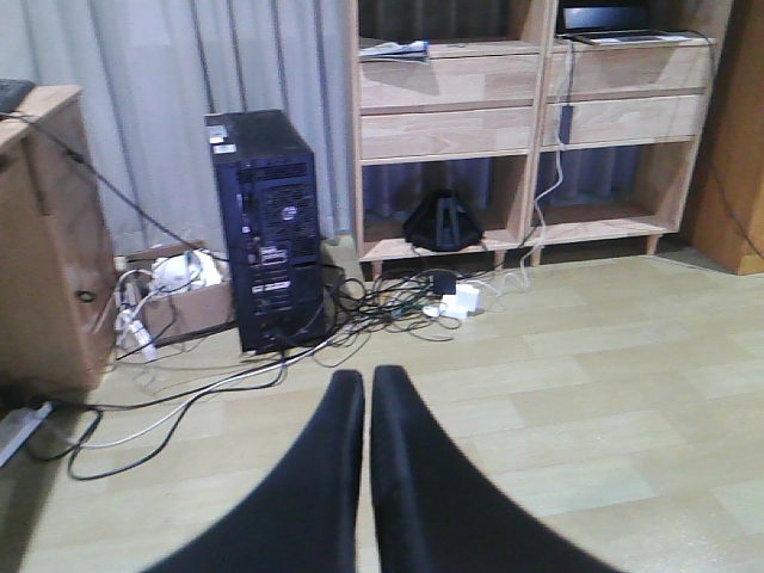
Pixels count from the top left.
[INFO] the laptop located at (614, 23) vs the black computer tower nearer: The black computer tower.
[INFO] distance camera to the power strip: 1.4 meters.
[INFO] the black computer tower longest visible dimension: 0.7 meters.
